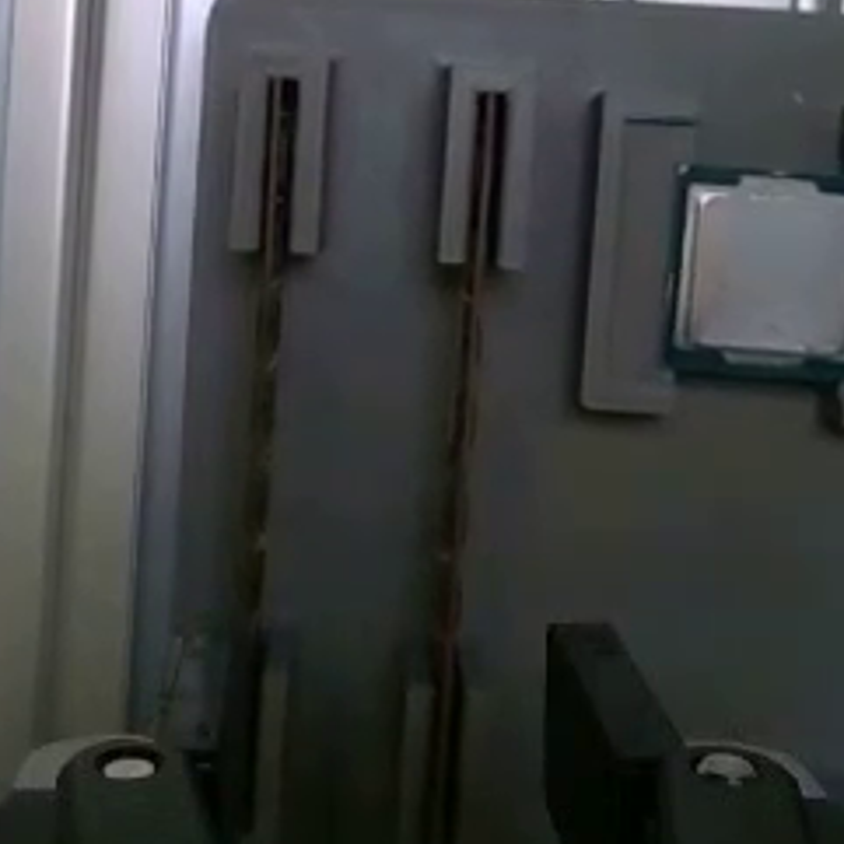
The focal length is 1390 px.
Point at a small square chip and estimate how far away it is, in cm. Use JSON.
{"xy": [772, 250], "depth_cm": 24.4}
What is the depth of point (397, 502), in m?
0.26
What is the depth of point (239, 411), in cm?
26.0
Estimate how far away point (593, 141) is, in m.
0.25
